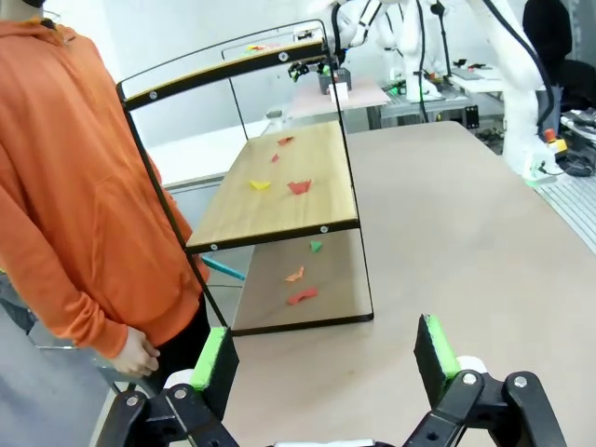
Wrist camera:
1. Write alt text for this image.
A tiered wooden rack holding colorful scraps on a lab table, with a person in orange beside it and robot arms behind.
2. Work out which of the spot at <221, 291> and the point @ <280, 186> is closer to the camera. Answer in a sentence.
Depth-wise, of the spot at <221, 291> and the point @ <280, 186>, the nearer is the point @ <280, 186>.
3. Is the camera more than 100 centimeters away from the spot at <189, 30>? Reply YES or NO.
YES
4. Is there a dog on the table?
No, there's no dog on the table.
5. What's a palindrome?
It's a word or phrase that reads the same forwards and backwards, like "level".
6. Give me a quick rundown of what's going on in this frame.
A wooden rack with a black metal frame stands on a beige table, with small colorful scraps lying on its boards. Someone in an orange top stands to the left, and white robot arms are in the background. Two black gripper fingers with green pads show at the bottom edge.
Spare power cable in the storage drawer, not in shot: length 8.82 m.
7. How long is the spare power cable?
8.82 m
8. Looking at this photo, what's the depth of the spot at <256, 201>? I need it in cm. Roughly is fine. Answer in a sentence.
The camera sees the spot at <256, 201> at a depth of 43 centimeters.
